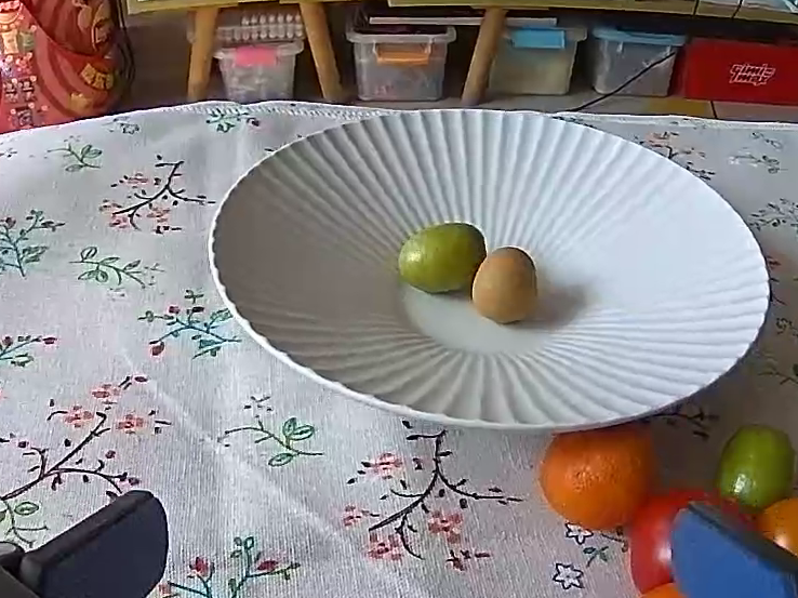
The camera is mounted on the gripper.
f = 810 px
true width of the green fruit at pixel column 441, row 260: 3.4 cm.
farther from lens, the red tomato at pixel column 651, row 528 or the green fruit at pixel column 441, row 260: The green fruit.
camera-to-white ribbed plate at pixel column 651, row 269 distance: 31.5 cm.
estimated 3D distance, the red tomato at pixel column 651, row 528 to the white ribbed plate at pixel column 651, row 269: 13.2 cm.
